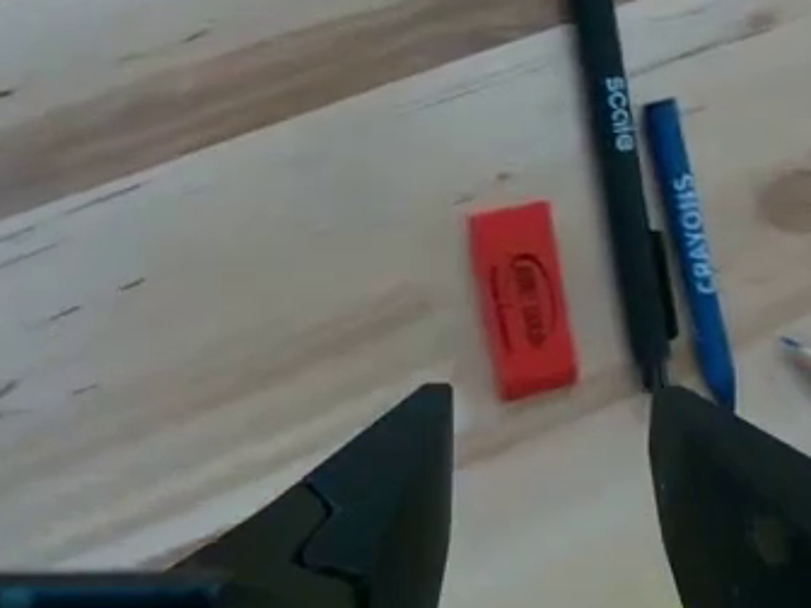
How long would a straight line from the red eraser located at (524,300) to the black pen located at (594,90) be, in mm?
55 millimeters
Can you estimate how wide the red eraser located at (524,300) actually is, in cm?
2.2 centimeters
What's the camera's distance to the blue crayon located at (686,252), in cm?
20.3 centimeters
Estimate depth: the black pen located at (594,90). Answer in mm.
192 millimeters
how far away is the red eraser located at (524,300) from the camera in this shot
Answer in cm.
19.7 centimeters
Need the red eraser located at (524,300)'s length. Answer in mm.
48 millimeters
